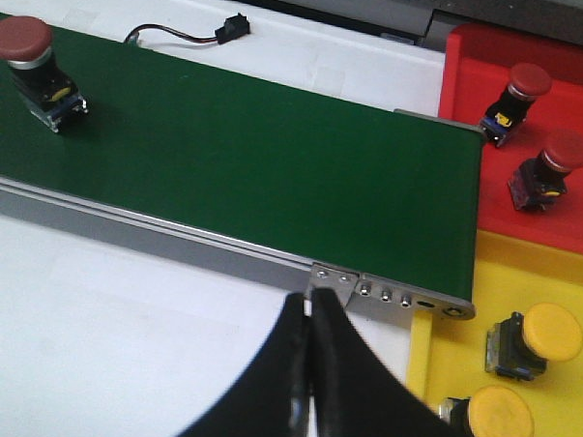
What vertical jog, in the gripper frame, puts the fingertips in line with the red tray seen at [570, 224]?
down by 103 millimeters
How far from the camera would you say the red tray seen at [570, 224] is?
433 millimeters
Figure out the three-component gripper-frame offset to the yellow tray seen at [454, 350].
right by 110 millimeters, down by 168 millimeters, forward by 207 millimeters
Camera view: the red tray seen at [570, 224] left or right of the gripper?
right
